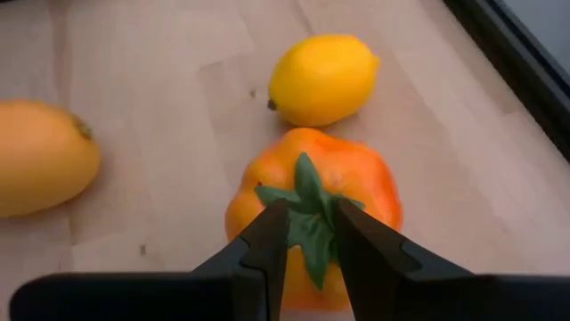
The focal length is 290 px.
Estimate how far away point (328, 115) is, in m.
0.159
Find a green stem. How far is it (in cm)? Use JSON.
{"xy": [311, 193], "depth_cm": 10.7}
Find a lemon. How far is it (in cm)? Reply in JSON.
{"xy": [322, 79], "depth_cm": 14.8}
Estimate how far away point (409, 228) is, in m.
0.153
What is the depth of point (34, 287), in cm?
3.5
